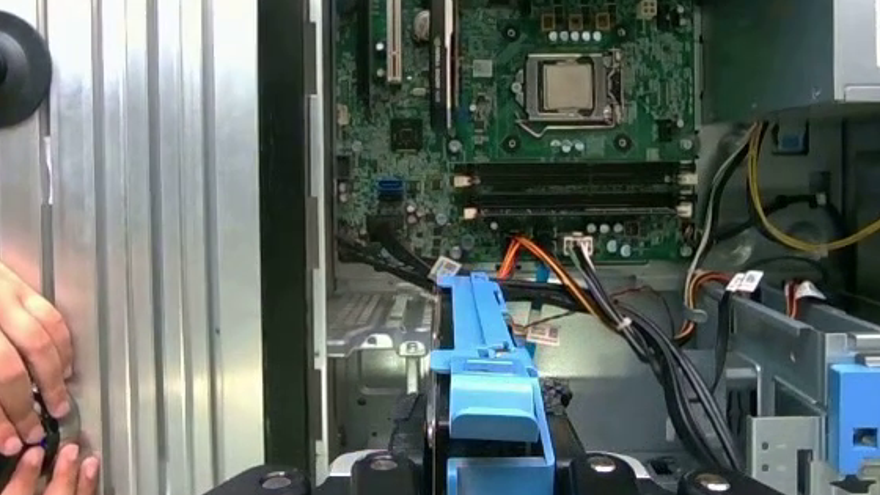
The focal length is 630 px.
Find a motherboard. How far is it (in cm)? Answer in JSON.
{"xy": [517, 74], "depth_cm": 41.9}
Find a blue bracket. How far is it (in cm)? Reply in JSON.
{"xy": [500, 492], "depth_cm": 11.9}
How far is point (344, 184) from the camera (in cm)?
41.4
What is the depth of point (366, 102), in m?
0.42
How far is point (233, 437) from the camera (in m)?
0.44
